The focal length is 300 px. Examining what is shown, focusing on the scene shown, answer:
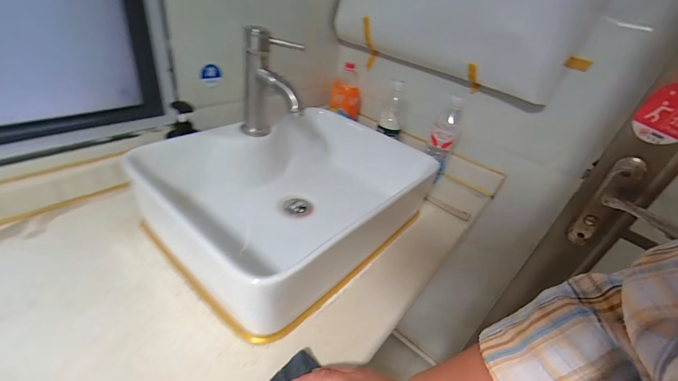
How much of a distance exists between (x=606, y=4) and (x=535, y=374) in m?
0.632

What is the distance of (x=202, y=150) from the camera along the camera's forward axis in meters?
0.543

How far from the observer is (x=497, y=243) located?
35.41 inches

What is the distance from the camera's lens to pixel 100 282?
432 millimetres

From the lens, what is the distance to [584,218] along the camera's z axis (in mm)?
455

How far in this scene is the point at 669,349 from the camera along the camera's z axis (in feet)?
0.657

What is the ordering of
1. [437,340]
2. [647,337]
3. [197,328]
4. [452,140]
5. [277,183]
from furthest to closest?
[437,340] > [452,140] > [277,183] > [197,328] > [647,337]

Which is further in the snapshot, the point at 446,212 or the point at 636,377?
the point at 446,212

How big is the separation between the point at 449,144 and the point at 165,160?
0.593 metres

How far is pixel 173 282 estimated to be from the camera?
0.444m

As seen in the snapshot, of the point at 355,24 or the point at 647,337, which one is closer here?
the point at 647,337

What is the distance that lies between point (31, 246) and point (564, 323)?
0.689 m

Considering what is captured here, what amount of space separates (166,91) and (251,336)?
50.5cm

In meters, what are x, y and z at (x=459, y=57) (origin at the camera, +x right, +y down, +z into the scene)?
(0.297, -0.326, 0.747)

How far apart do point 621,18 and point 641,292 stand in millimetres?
568

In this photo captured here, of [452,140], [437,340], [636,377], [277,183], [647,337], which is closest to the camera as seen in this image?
[647,337]

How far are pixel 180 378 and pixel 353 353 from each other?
0.676 feet

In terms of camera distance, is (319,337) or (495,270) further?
(495,270)

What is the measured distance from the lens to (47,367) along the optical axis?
337 mm

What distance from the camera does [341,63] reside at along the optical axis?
39.84 inches

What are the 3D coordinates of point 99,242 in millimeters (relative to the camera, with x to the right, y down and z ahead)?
(-380, 83, 482)

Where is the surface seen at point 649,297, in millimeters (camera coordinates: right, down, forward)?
(221, 77, 217)

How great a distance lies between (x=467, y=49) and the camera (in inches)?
28.62
